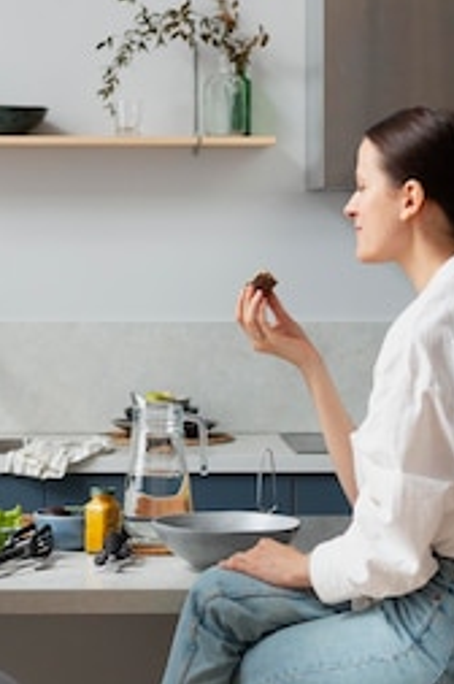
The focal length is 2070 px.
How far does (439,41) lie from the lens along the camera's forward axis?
488cm

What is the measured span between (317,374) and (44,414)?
7.11ft

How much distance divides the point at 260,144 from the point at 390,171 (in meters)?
2.20

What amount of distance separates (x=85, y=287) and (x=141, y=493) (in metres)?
2.24

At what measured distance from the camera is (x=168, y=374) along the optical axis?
526 centimetres

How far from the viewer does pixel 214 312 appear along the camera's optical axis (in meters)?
5.29

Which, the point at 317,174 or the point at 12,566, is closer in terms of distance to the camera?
the point at 12,566

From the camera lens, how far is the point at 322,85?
193 inches

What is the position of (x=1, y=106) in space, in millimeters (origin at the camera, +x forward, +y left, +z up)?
(5082, 553, 575)

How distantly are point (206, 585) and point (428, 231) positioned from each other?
0.58 m

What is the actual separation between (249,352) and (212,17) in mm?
843

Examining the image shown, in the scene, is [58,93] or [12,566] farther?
[58,93]

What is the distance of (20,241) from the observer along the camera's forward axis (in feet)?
17.2

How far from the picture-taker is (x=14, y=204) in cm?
524

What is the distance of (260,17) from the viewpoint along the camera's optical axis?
17.2 ft

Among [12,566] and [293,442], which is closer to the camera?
[12,566]

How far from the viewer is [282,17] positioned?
17.2 feet

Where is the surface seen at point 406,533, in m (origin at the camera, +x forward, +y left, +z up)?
(2.63, -0.23, -0.24)

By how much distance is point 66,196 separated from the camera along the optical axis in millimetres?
5250

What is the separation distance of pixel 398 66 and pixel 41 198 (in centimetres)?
98
